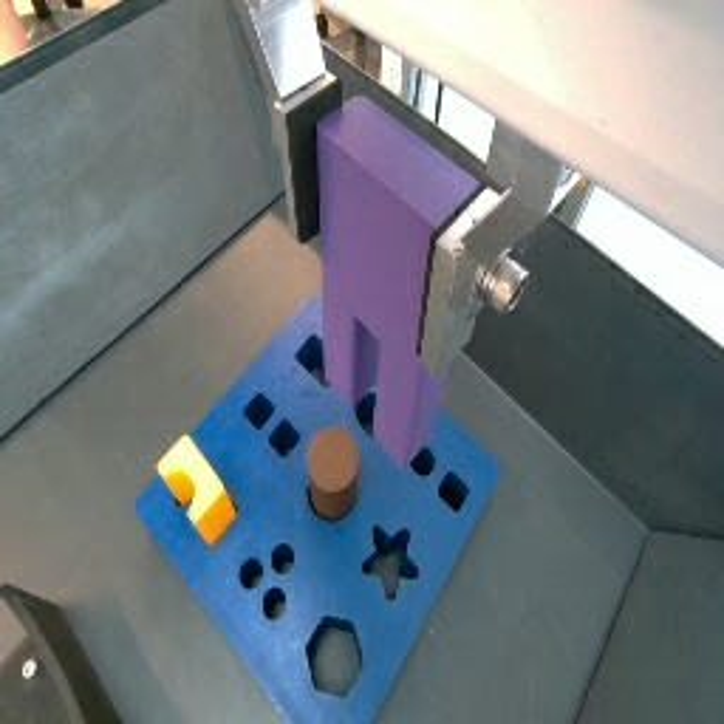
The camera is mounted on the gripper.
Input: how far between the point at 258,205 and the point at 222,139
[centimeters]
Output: ~7.2 cm
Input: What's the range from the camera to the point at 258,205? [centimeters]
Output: Somewhere near 56.9 cm.
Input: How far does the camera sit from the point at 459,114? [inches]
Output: 20.3 in from the camera.
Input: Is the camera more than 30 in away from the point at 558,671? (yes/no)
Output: no
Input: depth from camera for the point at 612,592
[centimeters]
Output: Roughly 40.1 cm.
